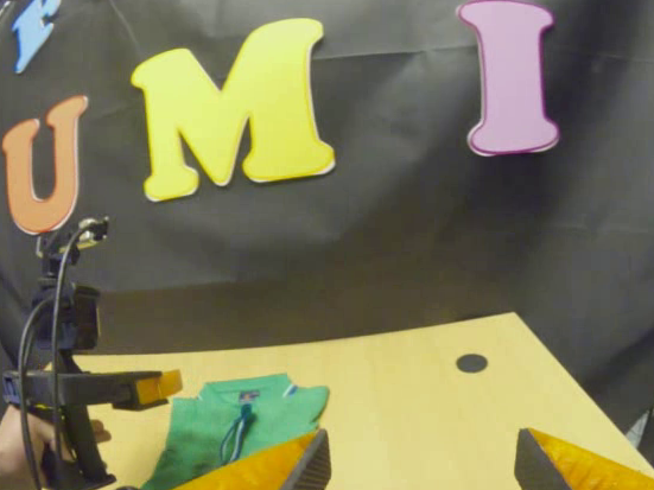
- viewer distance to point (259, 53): 55.0 cm
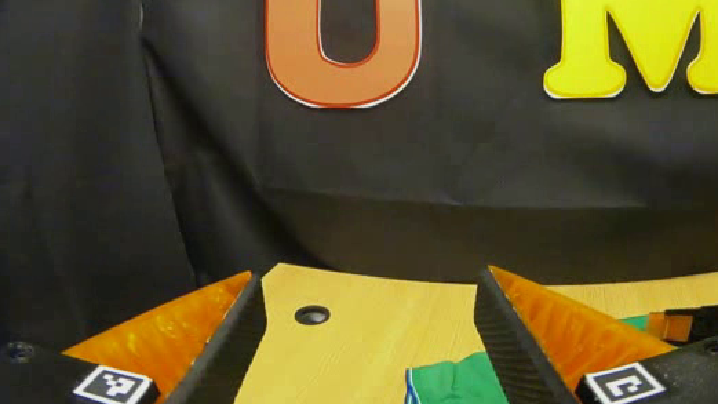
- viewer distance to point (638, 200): 54.3 cm
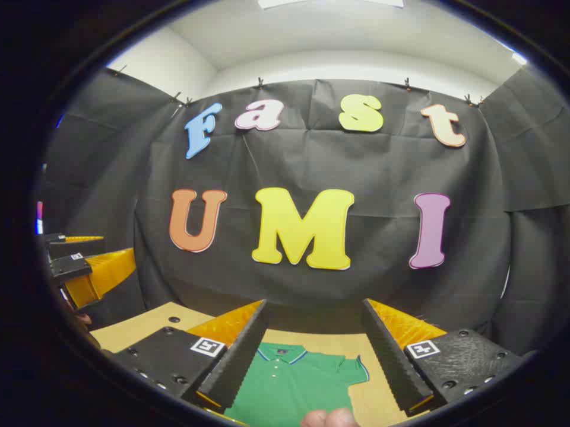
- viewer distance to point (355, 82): 74.3 cm
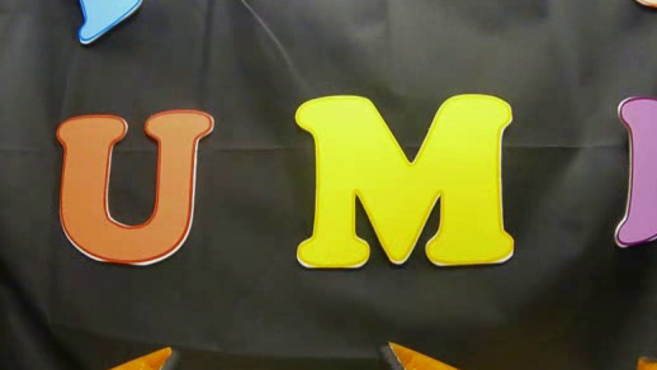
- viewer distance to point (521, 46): 68.2 cm
